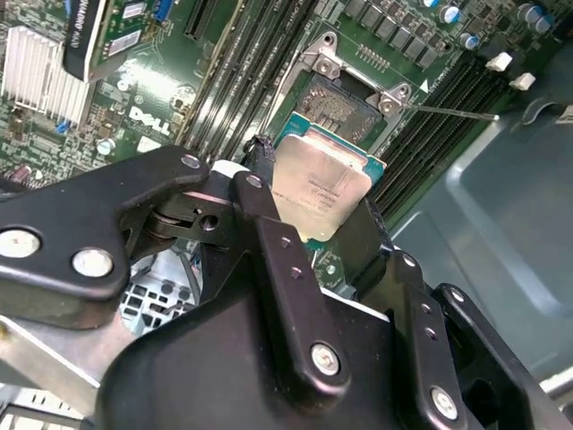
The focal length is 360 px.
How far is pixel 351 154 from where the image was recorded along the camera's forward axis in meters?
0.148

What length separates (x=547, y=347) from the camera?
146 mm

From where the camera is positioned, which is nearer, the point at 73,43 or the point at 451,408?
the point at 451,408

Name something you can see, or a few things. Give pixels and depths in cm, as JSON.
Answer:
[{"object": "lever", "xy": [452, 113], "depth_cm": 21.9}, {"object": "cpu", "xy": [321, 180], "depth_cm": 14.9}]

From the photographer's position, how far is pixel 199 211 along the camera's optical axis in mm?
105

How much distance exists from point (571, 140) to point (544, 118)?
0.084 feet

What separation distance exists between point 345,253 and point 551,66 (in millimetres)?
176

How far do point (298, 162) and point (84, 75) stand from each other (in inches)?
3.79

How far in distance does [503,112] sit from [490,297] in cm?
12.1

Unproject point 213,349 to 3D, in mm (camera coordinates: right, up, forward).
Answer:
(-13, -24, 63)

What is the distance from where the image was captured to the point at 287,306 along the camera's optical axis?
70mm

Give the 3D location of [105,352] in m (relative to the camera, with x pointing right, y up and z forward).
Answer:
(-0.031, -0.024, 0.061)

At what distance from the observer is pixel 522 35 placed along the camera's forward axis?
0.659 ft

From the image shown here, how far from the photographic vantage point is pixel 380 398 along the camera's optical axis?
0.071 m

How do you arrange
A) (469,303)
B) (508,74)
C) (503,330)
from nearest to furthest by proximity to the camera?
(469,303) < (503,330) < (508,74)

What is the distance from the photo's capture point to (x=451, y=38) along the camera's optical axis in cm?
20.1

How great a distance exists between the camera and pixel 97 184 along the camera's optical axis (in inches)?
3.16

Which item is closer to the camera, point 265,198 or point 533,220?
point 265,198
